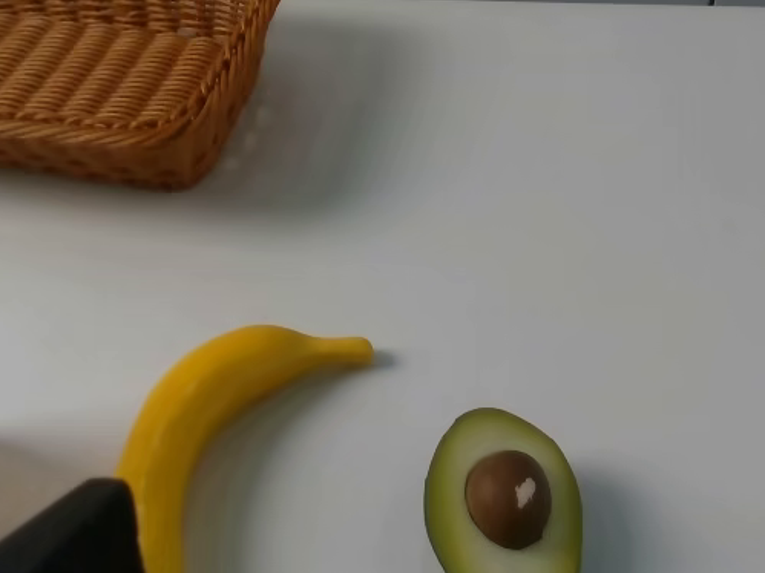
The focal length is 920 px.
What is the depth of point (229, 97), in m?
0.525
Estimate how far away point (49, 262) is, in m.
0.497
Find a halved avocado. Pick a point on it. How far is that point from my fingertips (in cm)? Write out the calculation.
Where the fingertips would meet: at (499, 509), depth ~ 12.0 cm
Halved avocado: at (502, 487), depth ~ 35.8 cm
Ahead = object depth - fingertip depth = 35.8 - 12.0 = 23.8 cm
Right of the fingertips ~ 1.0 cm
Down from the fingertips ~ 5.3 cm
Total distance = sqrt(ahead**2 + right**2 + down**2) = sqrt(23.8**2 + 1.0**2 + 5.3**2) = 24.4 cm
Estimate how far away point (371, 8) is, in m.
0.656
